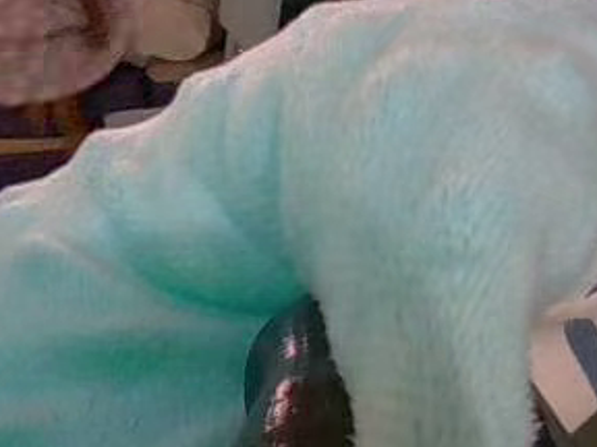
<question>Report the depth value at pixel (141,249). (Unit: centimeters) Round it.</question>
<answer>Roughly 11 cm</answer>
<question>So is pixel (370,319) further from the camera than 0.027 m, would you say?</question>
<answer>Yes</answer>
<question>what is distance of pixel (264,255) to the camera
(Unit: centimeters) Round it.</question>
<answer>Roughly 10 cm</answer>
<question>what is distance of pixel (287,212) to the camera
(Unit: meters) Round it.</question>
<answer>Roughly 0.09 m</answer>
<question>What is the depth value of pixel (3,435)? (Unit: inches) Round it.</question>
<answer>Roughly 4 in</answer>
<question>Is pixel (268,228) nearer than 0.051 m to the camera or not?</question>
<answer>No</answer>
